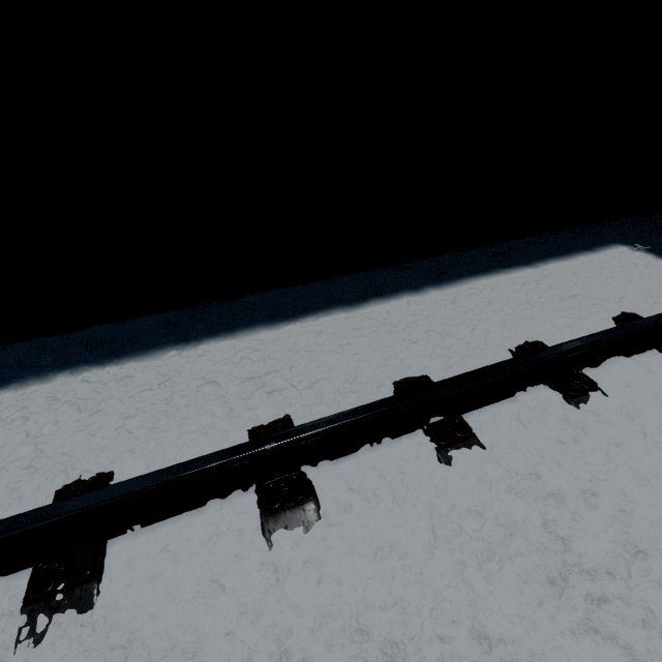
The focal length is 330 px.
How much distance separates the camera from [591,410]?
69.1 inches

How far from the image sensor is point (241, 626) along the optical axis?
113cm

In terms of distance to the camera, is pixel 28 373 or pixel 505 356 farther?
pixel 28 373

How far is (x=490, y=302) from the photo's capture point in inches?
104

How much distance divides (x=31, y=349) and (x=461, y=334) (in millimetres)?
3133

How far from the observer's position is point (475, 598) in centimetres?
118

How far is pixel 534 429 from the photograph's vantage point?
169cm

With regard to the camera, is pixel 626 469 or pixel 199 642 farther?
pixel 626 469

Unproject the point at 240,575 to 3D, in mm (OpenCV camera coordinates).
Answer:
(-338, 913, 1235)

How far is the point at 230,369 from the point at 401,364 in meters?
1.08

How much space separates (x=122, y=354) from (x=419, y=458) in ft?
7.00

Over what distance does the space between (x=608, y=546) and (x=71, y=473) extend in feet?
7.62

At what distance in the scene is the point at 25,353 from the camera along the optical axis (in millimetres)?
2416

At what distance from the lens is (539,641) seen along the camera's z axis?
1095mm

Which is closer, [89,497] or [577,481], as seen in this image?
[89,497]

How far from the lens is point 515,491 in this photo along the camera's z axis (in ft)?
4.77

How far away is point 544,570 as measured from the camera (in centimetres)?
123

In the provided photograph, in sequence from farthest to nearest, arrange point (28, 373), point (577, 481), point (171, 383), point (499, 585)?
point (28, 373) > point (171, 383) > point (577, 481) > point (499, 585)

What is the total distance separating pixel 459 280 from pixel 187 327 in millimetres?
2397

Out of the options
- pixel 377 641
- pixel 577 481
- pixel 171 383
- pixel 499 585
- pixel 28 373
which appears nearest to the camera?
pixel 377 641

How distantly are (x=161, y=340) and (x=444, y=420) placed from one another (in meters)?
2.05

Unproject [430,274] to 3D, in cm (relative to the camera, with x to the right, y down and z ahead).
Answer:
(95, -54, 316)

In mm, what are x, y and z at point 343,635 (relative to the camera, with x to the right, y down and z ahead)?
(43, 1014, 1102)
